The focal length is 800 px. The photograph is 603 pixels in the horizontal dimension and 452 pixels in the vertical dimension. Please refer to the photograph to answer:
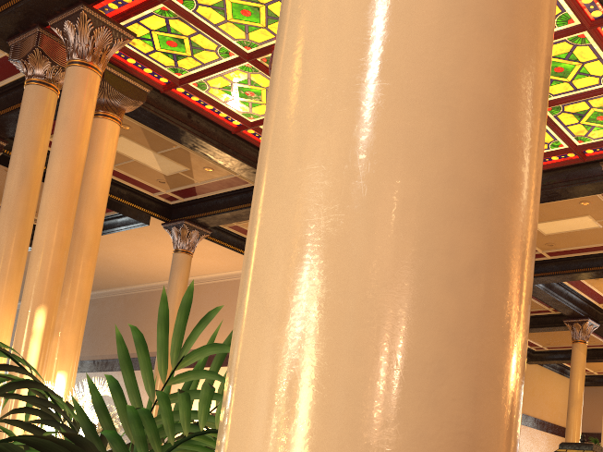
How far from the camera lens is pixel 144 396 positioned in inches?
810

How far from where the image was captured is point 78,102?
9.10 meters

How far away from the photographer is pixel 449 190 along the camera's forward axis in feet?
2.74

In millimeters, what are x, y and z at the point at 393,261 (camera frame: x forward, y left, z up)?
(808, -92, -35)

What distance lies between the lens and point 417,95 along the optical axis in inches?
34.2

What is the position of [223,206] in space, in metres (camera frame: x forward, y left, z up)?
(14.62, 1.34, 0.30)

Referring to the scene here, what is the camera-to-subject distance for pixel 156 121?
1157 centimetres

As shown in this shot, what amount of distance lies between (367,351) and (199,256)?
59.9 feet

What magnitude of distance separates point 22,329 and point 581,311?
1307cm

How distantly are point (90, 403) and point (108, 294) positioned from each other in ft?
46.6

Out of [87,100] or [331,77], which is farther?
[87,100]

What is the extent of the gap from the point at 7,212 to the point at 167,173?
493cm

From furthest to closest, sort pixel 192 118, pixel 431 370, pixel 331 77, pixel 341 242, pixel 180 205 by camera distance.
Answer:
pixel 180 205
pixel 192 118
pixel 331 77
pixel 341 242
pixel 431 370

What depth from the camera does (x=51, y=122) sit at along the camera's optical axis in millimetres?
9802

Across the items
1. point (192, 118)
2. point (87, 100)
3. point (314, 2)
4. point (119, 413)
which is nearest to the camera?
point (314, 2)

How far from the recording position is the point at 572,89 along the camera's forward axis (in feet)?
31.8

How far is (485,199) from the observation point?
0.85 meters

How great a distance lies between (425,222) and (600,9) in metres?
8.25

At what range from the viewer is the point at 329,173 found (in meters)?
0.86

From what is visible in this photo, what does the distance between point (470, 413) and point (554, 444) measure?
26.0m

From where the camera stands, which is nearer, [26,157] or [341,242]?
[341,242]

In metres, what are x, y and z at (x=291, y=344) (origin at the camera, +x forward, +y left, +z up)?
(0.81, 0.01, -0.12)

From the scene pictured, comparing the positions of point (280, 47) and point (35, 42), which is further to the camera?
point (35, 42)
